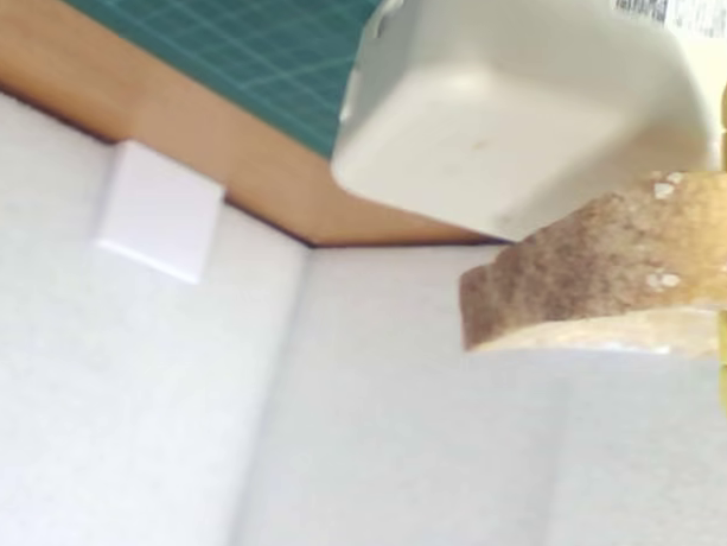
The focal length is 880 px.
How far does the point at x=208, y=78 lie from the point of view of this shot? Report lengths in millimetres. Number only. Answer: 410
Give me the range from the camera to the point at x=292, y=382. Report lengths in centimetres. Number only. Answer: 62.1
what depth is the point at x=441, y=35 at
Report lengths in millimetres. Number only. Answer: 245
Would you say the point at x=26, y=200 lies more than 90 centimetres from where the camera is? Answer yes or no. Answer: no
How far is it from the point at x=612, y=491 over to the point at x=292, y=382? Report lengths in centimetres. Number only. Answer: 23.8
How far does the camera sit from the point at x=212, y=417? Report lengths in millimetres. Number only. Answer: 590
